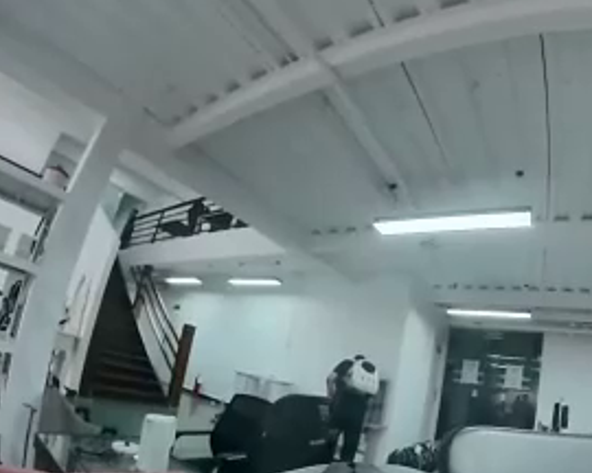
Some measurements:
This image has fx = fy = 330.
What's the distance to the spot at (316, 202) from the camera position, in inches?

136.0 inches

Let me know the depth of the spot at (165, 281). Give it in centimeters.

676.7 centimeters

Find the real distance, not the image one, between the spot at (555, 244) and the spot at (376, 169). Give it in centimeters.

198.7 centimeters

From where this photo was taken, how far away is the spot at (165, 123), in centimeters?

279.0 centimeters

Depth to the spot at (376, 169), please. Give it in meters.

2.707 meters

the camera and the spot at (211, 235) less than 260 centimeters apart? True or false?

false

